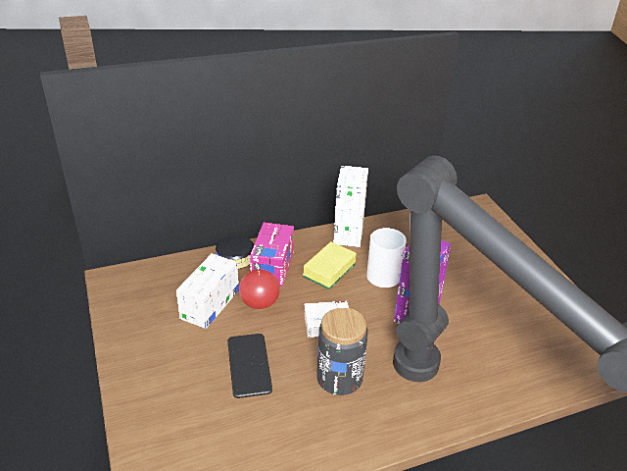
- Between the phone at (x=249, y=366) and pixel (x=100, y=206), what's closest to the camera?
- the phone at (x=249, y=366)
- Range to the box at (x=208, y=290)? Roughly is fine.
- approx. 4 ft
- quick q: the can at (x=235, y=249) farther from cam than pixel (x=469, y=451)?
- no
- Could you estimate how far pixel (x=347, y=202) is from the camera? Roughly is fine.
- approx. 5 ft
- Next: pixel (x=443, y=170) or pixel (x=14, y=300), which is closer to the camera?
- pixel (x=443, y=170)
